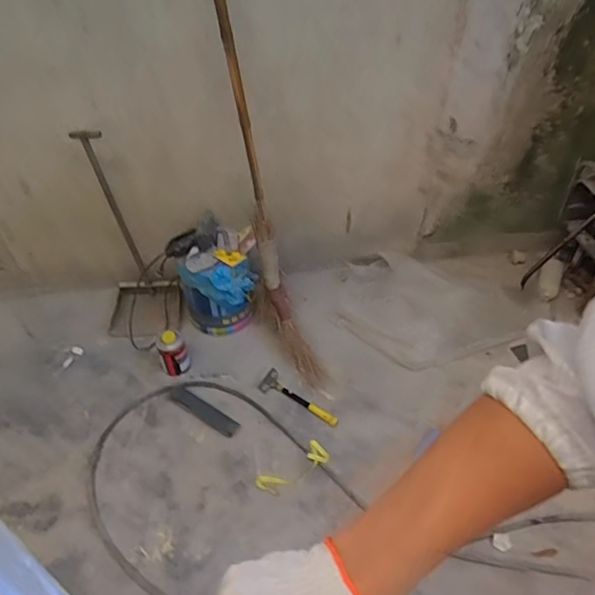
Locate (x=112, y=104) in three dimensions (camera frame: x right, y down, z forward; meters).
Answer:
(-0.594, -0.619, 1.623)

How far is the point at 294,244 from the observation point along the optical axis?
82.74 inches

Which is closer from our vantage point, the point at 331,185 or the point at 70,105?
the point at 70,105

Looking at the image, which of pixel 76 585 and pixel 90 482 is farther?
pixel 90 482

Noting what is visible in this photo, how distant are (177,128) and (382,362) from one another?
1.084m

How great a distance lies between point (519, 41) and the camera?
153.0 cm

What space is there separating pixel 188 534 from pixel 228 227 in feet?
3.534

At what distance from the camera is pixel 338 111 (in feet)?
5.753

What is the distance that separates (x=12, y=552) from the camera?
1.037ft

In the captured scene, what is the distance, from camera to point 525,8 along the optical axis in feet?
5.058

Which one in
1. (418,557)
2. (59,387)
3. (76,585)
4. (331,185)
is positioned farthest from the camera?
(331,185)

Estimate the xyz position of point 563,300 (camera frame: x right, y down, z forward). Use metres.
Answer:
(1.063, 0.012, 2.017)

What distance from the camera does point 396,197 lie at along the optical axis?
198.9cm

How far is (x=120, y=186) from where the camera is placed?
1.810m

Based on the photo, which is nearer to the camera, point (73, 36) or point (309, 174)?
point (73, 36)

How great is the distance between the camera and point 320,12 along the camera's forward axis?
1484 mm

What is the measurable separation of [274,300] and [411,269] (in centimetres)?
59.6

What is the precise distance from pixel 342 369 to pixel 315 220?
62.6 cm

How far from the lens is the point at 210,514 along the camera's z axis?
147.4 centimetres

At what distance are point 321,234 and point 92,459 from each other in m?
1.181

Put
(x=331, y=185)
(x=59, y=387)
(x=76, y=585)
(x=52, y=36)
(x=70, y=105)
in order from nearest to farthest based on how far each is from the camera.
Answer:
(x=76, y=585), (x=52, y=36), (x=70, y=105), (x=59, y=387), (x=331, y=185)

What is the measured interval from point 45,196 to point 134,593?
1323mm

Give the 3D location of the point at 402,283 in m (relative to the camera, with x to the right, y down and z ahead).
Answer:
(0.421, -0.054, 2.021)
